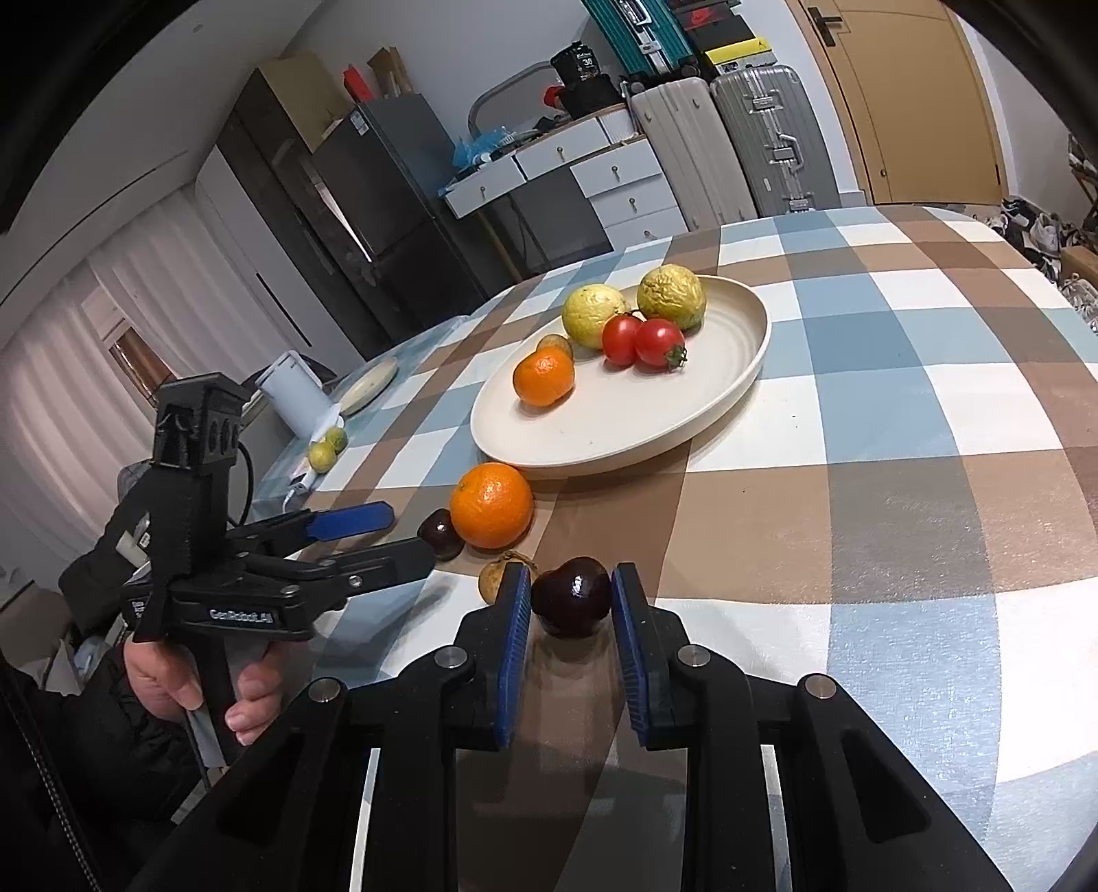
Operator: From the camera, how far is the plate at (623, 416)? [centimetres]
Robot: Its depth is about 23.6 cm.
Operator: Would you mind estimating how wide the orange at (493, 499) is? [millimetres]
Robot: 41 mm
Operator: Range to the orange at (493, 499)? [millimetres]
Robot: The camera is 191 mm from the orange at (493, 499).
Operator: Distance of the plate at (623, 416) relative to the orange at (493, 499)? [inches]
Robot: Best guess: 3.6 in.
